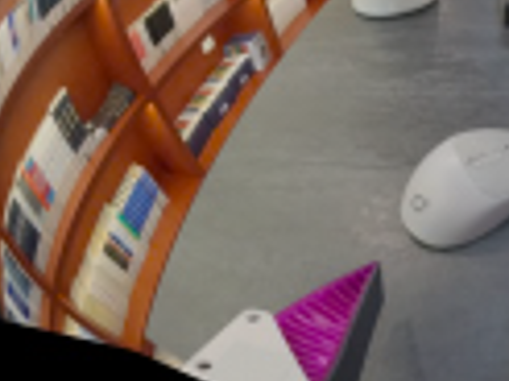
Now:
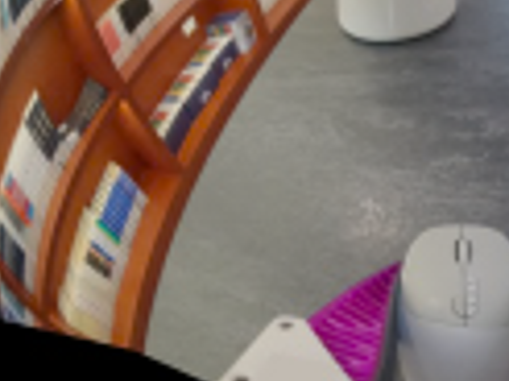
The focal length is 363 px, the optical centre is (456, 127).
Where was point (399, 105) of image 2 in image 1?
[396, 50]
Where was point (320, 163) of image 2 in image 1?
[341, 83]
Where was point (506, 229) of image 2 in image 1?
[464, 106]
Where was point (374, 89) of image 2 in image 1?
[379, 42]
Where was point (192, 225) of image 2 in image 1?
[243, 128]
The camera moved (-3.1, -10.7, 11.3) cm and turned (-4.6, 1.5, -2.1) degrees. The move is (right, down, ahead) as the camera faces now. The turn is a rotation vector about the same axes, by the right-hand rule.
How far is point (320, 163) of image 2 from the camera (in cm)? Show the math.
Match in image 1: (341, 83)
Lens distortion: too large to triangulate
Depth: about 24.8 cm
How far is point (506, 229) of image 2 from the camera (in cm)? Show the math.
Match in image 1: (464, 106)
Lens distortion: small
Without the rotation = (464, 106) rotated by (4.6, -1.5, 2.1) degrees = (456, 77)
Disparity in y = 77 - 229 = -152 px
Pixels from centre = 77 - 127 = -50 px
Depth = (focal length * move down - pixels from centre * move ahead) / disparity = (363 * (-10.7) - (-50) * 11.3) / (-152) = (-3884.1 - (-565)) / (-152) = -3319.1 / (-152) = 21.8 cm
